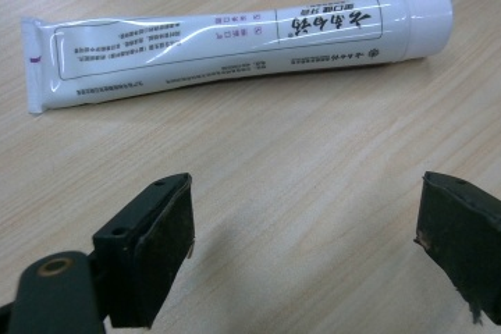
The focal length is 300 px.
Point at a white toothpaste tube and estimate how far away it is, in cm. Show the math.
Position in the image: (231, 45)
Endpoints: (25, 66), (448, 42)
Apparent size = sqrt((448 - 25)**2 + (66 - 42)**2) = 424 px
Physical size ~ 20.2 cm
Distance from the camera = focal length * physical size / apparent size = 300 * 20.2 / 424 = 14.3 cm
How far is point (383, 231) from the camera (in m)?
0.114
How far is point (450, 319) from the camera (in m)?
0.099
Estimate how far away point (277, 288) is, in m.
0.105
